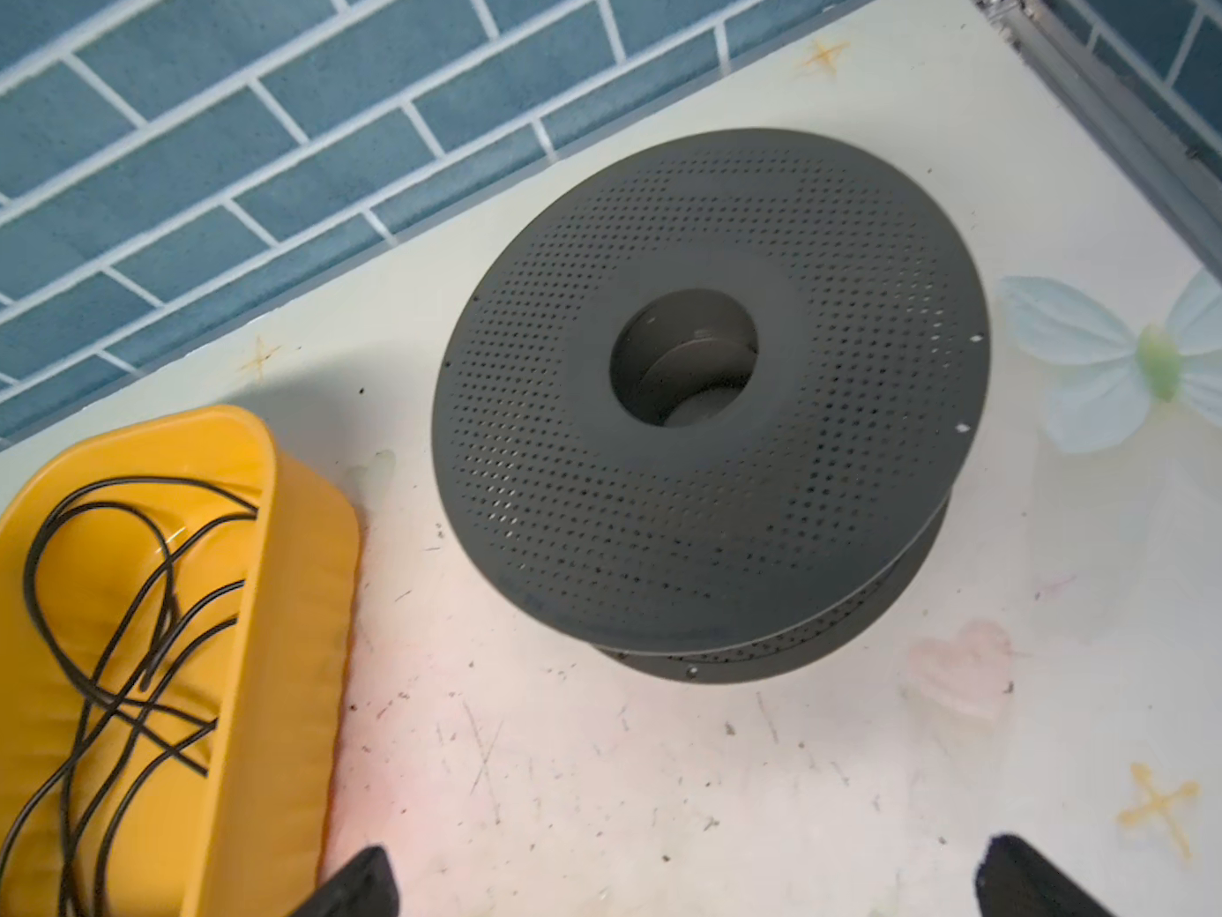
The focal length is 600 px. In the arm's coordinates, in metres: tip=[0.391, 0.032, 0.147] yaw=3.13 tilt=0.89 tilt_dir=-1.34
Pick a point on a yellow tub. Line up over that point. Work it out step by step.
Yellow tub: at (218, 846)
Where the gripper would land: (783, 828)
Gap right in the picture ≈ -0.180 m
Gap up in the picture ≈ -0.003 m
Picture right, in the arm's axes = (cos(yaw), sin(yaw)) = (cos(3.13), sin(3.13)) = (-1.000, 0.012)
Picture up, in the arm's axes = (-sin(yaw), cos(yaw)) = (-0.012, -1.000)
Move = gap right × picture right + gap up × picture up = -0.180 × (-1.000, 0.012) + (-0.003) × (-0.012, -1.000) = (0.180, 0.001) m
Target = tip + move = (0.391, 0.032) + (0.180, 0.001) = (0.571, 0.033) m
Distance to move = √(0.180² + 0.001²) = 0.180 m
Lined up before moving (within 0.02 m)? 0.180 ≥ 0.02, so no
